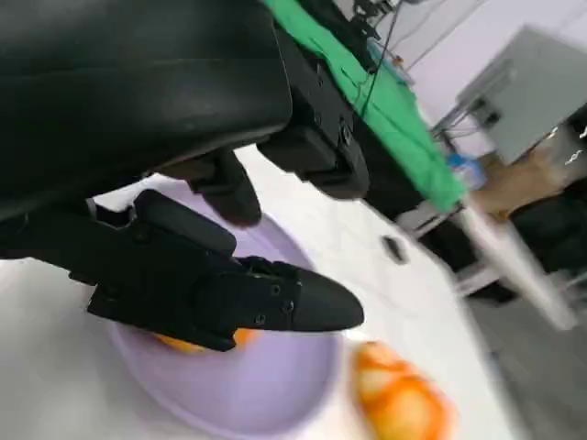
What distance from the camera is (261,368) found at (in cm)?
24.7

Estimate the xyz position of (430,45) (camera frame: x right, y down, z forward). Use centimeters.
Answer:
(65.8, -88.2, 178.5)

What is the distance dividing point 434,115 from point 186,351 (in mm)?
2040

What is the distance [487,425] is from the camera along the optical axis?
36.3 cm

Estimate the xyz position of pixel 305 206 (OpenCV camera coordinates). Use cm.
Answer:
(0.9, -1.9, 45.6)

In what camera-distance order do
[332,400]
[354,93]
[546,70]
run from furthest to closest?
1. [546,70]
2. [354,93]
3. [332,400]

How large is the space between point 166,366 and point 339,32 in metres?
1.026

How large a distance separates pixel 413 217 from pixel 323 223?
472 mm

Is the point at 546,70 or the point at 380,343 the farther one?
the point at 546,70

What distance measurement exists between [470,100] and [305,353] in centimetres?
124.7

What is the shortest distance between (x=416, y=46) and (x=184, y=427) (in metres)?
1.998

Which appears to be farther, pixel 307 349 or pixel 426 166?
pixel 426 166

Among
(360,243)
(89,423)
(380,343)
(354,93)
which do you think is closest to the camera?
(89,423)

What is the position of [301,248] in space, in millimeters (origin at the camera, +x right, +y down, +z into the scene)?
(3, 25, 334)

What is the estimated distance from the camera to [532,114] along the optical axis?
1065mm

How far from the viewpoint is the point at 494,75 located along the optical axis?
1200 millimetres

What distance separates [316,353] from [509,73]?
1.265 metres

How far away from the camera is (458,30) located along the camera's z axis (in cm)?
173.7

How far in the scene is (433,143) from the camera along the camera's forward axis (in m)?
0.789

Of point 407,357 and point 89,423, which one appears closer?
point 89,423

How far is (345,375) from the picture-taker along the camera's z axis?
292mm

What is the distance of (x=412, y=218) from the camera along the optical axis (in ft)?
2.828

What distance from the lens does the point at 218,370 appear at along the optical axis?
0.227 meters
